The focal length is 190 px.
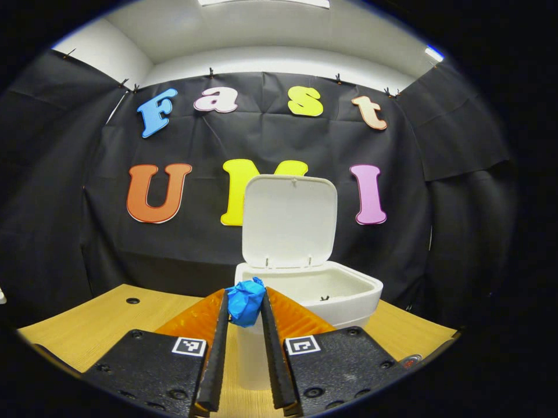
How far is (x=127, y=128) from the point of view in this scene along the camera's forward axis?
609 millimetres

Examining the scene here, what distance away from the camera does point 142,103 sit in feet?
2.112

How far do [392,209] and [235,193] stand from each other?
0.691 metres

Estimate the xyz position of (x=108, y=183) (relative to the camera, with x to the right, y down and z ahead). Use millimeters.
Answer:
(-739, -138, 558)

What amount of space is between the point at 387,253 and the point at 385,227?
5.27 inches

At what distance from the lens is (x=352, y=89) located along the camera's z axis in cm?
83.1

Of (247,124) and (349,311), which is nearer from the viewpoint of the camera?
(349,311)

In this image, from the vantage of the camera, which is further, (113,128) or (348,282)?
(113,128)

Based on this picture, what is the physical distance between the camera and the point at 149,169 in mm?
623

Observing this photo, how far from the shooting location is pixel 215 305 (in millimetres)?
106

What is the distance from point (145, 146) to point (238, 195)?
51.7 centimetres

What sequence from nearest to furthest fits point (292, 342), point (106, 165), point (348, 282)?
point (292, 342) → point (348, 282) → point (106, 165)

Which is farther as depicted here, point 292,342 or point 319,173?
point 319,173

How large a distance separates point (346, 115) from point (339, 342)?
1.017 metres

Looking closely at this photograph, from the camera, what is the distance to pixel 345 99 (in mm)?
814

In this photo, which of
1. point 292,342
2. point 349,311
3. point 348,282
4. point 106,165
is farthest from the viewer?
point 106,165

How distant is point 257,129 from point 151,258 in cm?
75.9

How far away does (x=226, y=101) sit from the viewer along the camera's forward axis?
726 millimetres

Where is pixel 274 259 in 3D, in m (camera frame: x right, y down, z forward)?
(-0.006, 0.104, 0.325)

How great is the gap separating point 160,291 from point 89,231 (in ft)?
1.517

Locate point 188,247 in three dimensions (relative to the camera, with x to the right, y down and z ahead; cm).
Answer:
(-33.8, 16.4, 62.4)

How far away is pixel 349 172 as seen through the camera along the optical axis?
77.2 cm

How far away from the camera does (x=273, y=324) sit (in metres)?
0.084
